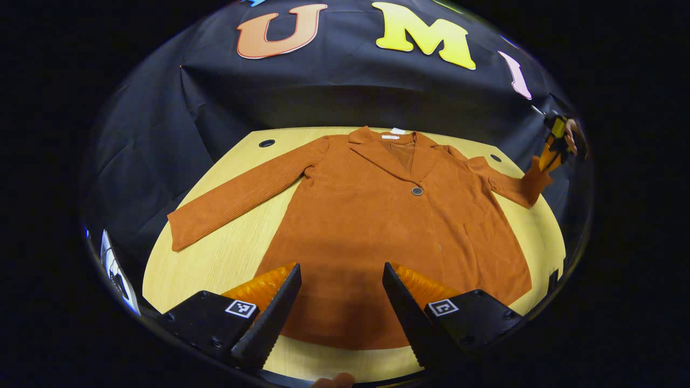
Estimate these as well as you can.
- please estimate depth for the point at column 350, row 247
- Close to 22.4 cm.
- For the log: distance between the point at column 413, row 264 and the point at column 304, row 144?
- 42.8 cm or so.
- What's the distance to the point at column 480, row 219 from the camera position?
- 24.8 cm or so.
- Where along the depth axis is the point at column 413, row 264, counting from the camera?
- That's 19.8 cm.
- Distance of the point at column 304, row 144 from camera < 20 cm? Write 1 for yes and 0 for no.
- 0
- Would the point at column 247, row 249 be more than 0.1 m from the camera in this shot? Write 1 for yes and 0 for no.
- 1
